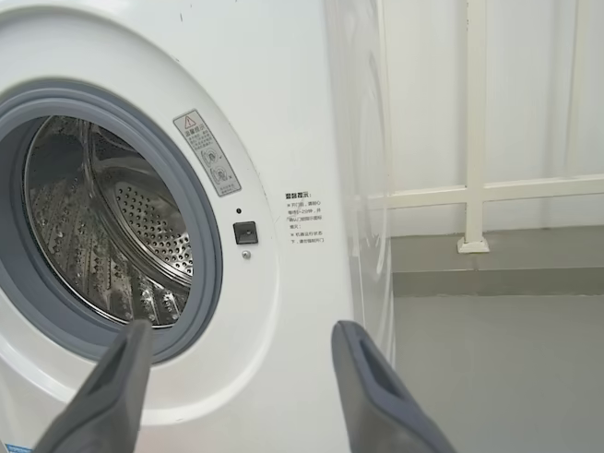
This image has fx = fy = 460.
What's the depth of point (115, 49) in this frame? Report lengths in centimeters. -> Roughly 36.3 cm from the viewpoint.
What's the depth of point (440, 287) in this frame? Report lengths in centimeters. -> Roughly 107.5 cm from the viewpoint.
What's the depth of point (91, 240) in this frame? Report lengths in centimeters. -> Roughly 71.5 cm from the viewpoint.
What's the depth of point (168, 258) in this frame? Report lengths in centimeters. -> Roughly 77.8 cm from the viewpoint.
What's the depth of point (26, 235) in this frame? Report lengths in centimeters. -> Roughly 52.1 cm from the viewpoint.
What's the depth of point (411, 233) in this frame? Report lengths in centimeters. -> Roughly 116.5 cm from the viewpoint.
